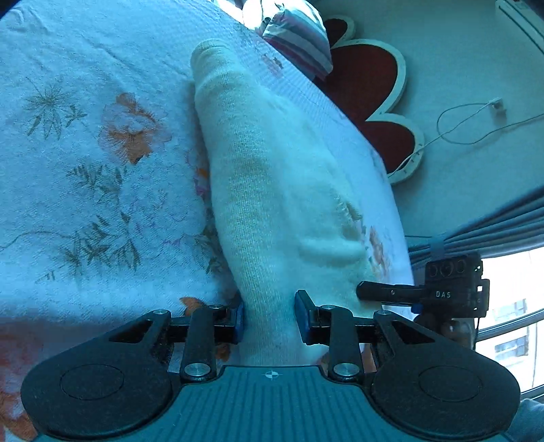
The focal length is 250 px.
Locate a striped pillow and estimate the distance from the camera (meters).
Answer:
(299,37), 0.975 meters

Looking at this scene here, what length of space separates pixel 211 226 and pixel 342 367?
112 millimetres

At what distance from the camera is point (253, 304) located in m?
0.129

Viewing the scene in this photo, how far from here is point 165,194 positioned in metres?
0.140

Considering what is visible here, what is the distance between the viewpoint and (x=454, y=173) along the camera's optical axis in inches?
39.40

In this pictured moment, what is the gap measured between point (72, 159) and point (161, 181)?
0.057 m

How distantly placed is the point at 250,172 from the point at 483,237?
1.132 m

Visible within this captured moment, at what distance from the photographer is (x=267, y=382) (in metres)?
0.061

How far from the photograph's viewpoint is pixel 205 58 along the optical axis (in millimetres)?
146

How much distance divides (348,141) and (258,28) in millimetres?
904

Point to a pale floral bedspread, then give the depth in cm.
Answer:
(85, 143), 10.2 cm

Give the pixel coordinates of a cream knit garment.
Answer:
(268,190)

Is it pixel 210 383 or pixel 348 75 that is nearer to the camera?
pixel 210 383

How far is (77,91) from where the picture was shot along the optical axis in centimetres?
9.8

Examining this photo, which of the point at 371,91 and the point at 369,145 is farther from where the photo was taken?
the point at 371,91

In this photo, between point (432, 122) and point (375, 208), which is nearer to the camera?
point (375, 208)

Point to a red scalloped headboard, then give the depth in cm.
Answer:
(374, 88), 120.7 cm

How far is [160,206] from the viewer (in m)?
0.136

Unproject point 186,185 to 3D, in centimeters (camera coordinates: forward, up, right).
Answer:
(15.4, 3.2, -5.5)

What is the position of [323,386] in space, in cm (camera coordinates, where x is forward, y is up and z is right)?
(5.9, -4.1, 1.4)

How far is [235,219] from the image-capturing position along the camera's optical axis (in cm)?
14.3
